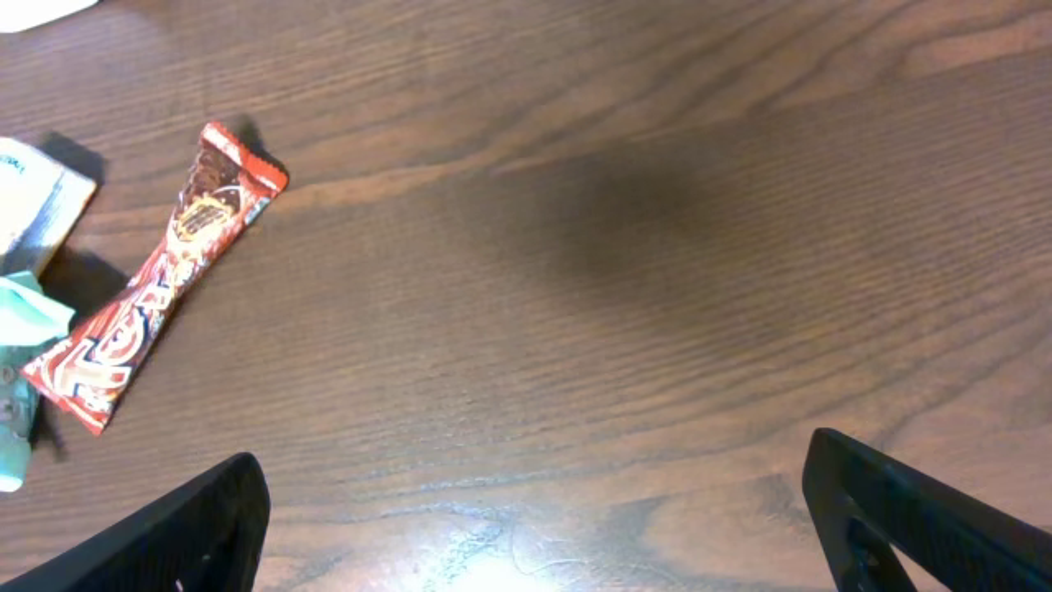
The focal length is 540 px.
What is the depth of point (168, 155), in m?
0.326
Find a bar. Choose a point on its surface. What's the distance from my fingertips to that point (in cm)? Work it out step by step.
Where the fingertips would meet: pixel (520, 489), depth ≈ 9.5 cm
Bar: pixel (156, 296), depth ≈ 28.6 cm
Forward = object depth − fingertip depth = 28.6 − 9.5 = 19.1 cm
Right of the fingertips ≈ -19.7 cm
Down from the fingertips ≈ -3.3 cm
Distance = √(forward² + right² + down²) = √(19.1² + (-19.7)² + (-3.3)²) = 27.6 cm
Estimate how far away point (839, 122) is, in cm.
27.9
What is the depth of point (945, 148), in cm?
27.0
